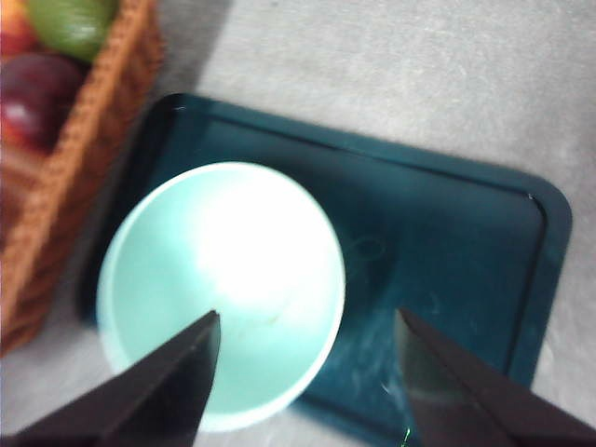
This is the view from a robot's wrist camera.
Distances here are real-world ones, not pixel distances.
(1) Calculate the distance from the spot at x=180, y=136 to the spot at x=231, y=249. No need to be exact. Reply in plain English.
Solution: ~0.09 m
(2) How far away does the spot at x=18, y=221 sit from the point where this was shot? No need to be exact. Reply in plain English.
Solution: Approximately 0.29 m.
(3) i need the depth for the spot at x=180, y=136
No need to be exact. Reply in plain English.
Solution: About 0.28 m from the camera.
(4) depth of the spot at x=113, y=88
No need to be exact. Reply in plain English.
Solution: The spot at x=113, y=88 sits about 0.24 m away.
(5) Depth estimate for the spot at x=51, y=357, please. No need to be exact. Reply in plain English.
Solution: Around 0.28 m.
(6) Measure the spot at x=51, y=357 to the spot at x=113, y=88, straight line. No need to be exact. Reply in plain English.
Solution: About 0.18 m.
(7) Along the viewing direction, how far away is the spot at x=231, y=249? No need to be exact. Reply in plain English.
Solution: The depth is 0.26 m.
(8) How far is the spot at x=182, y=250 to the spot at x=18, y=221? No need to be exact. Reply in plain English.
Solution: Just about 0.14 m.
